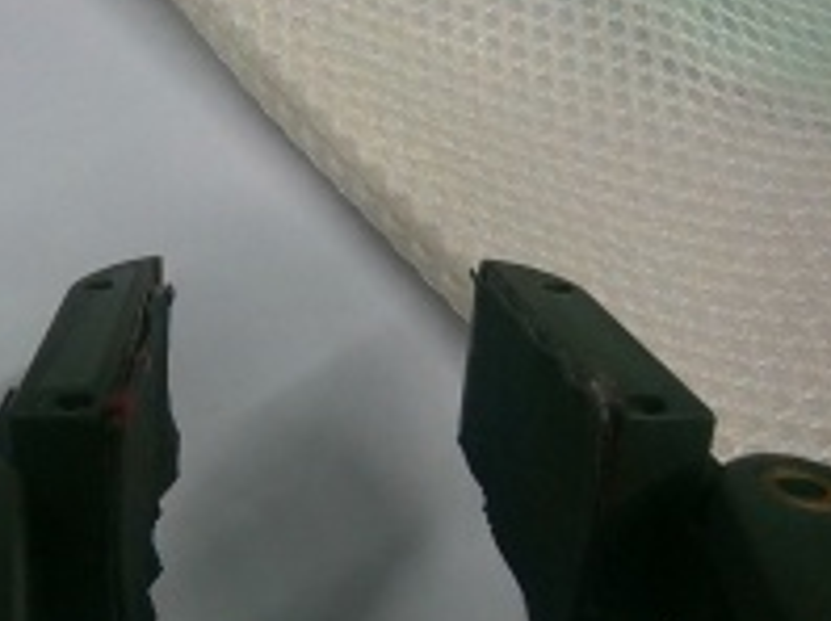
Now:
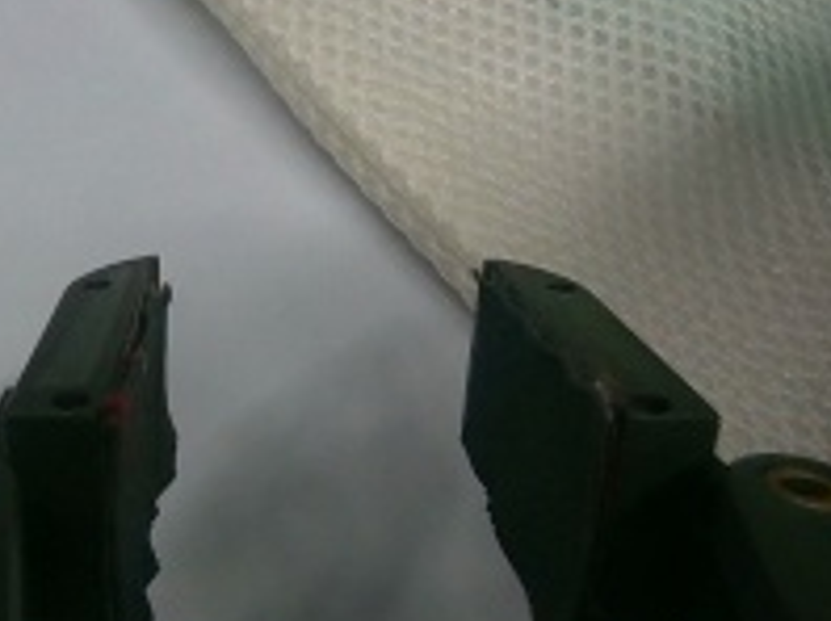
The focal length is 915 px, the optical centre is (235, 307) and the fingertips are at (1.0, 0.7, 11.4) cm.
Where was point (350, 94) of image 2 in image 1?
[298, 61]
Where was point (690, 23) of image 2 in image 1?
out of view
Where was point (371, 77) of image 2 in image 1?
[321, 43]
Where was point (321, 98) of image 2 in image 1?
[267, 67]
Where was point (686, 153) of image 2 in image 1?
[657, 113]
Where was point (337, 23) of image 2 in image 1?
out of view
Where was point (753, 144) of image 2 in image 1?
[729, 101]
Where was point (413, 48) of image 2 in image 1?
[364, 11]
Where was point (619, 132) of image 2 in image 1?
[585, 92]
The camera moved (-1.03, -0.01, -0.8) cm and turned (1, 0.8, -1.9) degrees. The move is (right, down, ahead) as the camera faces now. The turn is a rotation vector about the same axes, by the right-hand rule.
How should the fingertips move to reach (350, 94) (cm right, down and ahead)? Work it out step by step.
Same point in image 1: (298, 61)
Lens distortion: small
Without the rotation = (298, 61) rotated by (-1, -0.8, 1.9) degrees = (293, 80)
Shift in x = 293 - 350 = -57 px
Pixels from centre = 293 - 235 = 58 px
Depth = (focal length × move right - pixels from centre × move ahead) / shift = (915 × (-1.03) - 58 × (-0.8)) / (-57) = (-942.45 - (-46.4)) / (-57) = -896.05 / (-57) = 15.7 cm
Right of the camera = (x - centre x) × depth / focal length = (350 - 235) × 15.7 / 915 = 2.0 cm
Down from the camera = (y - centre y) × depth / focal length = (94 - 307) × 15.7 / 915 = -3.7 cm
Offset = (right, down, depth) - fingertips = (2.0, -3.7, 15.7) - (1.0, 0.7, 11.4) = (1.0, -4.4, 4.3) cm
Would the fingertips close on that exact spot? no
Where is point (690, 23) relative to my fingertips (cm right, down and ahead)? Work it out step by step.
Same point in image 1: out of view, so can't triangulate
Depth ≈ 16.4 cm
Right of the camera = (x - centre x) × depth / focal length = (690 - 235) × 16.4 / 915 = 8.2 cm
Down from the camera = (y - centre y) × depth / focal length = (23 - 307) × 16.4 / 915 = -5.1 cm
Offset = (right, down, depth) - fingertips = (8.2, -5.1, 16.4) - (1.0, 0.7, 11.4) = (7.2, -5.8, 5.0) cm
Would the fingertips close on that exact spot? no
